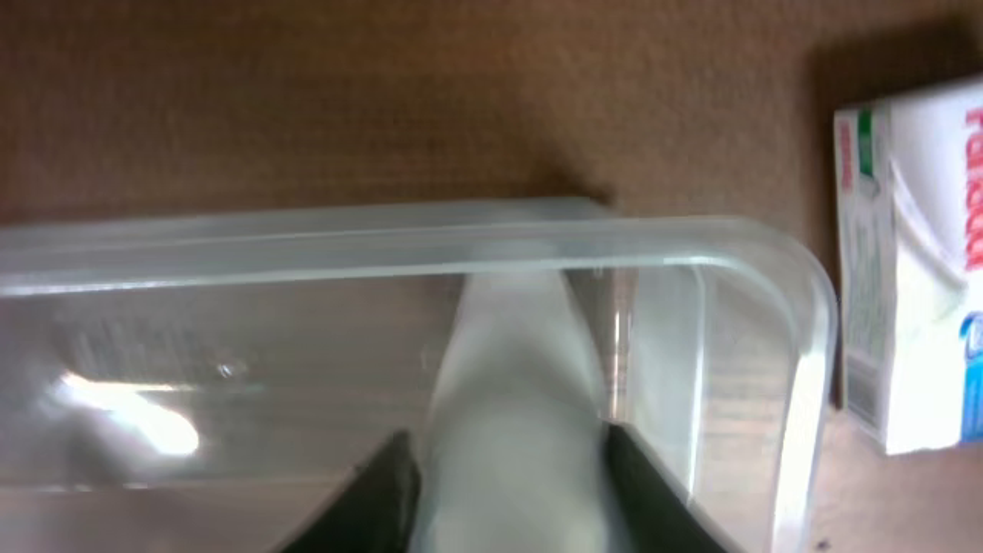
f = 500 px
Q1. how do i move the hand so it points straight at the white Panadol box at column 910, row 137, left/right and up/down
A rough figure will do.
A1. right: 0.12 meters / up: 0.05 meters

Q2. From this vantage point, how far off is the white Panadol box? A rough figure will do.
A2. 0.14 meters

